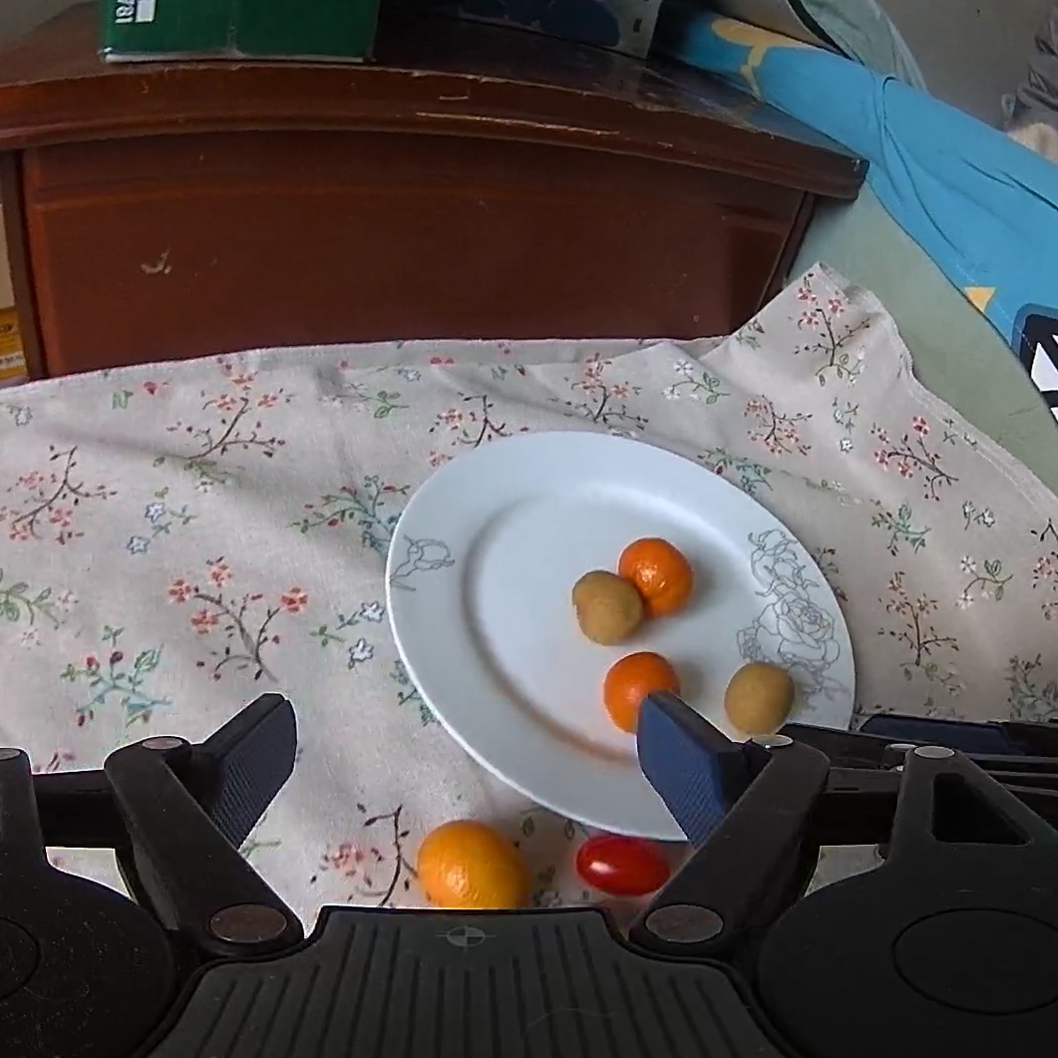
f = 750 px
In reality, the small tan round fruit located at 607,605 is 2.9 centimeters wide.
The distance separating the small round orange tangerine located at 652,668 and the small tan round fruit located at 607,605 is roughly 3.1 centimeters.
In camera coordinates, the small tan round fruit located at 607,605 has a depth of 27.6 centimeters.
